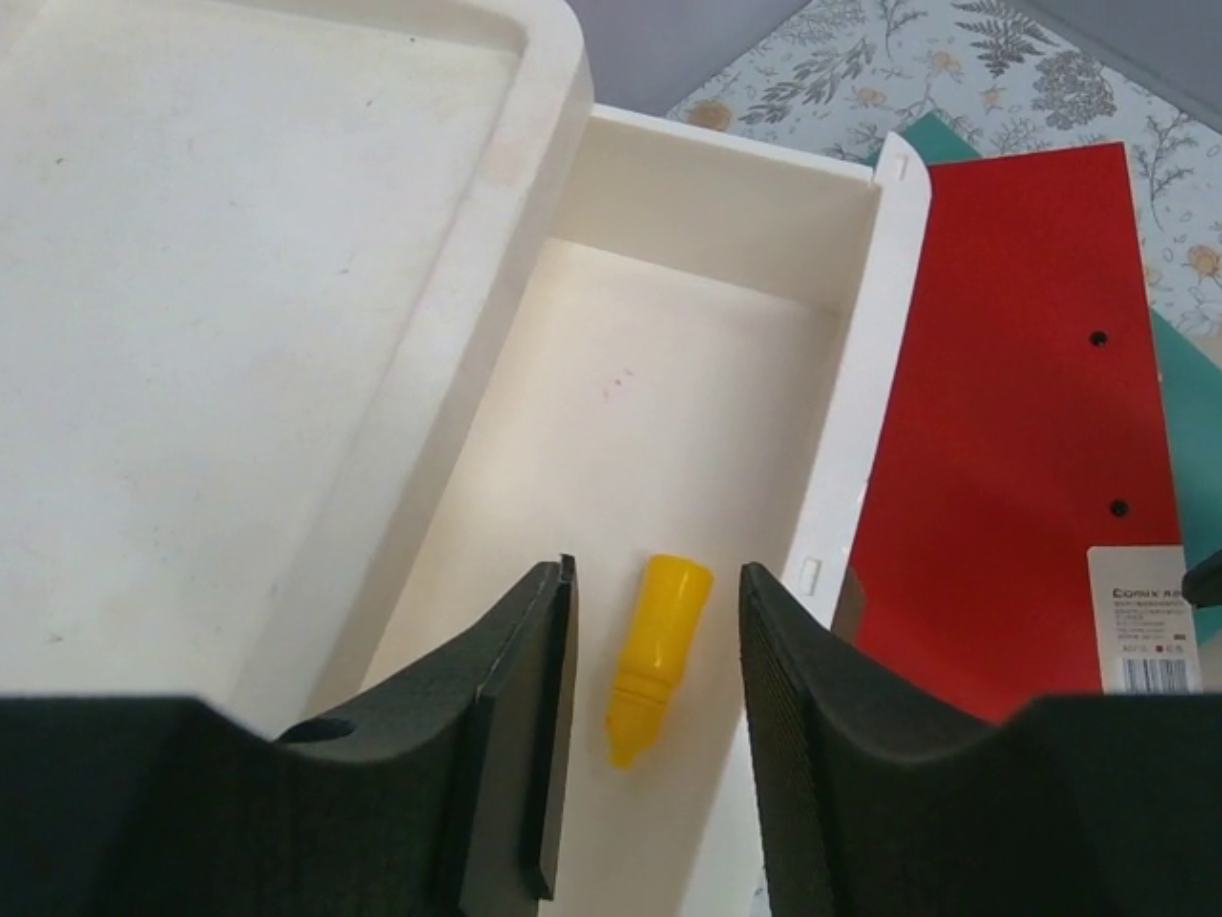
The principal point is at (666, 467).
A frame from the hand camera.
Output the position of the yellow bottle relative to the camera: x, y, z in inches, axes x right, y down, z forward.
(0.1, 1.3, 9.6)
